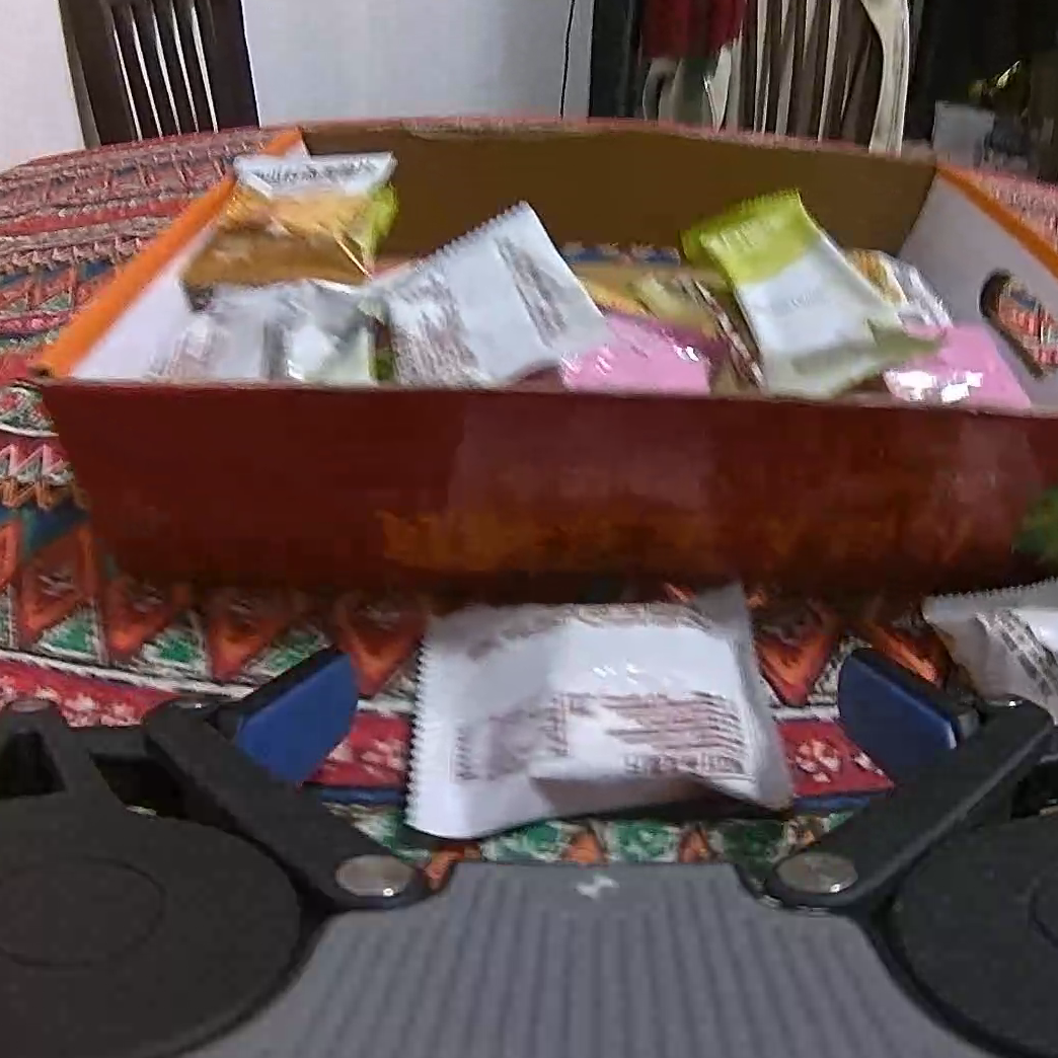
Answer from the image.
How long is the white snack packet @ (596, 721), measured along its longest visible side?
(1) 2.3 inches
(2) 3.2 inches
2
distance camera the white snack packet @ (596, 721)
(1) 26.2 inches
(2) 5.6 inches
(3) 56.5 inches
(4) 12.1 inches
2
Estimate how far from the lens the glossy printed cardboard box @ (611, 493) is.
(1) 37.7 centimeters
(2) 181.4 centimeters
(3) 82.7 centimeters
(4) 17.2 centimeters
4
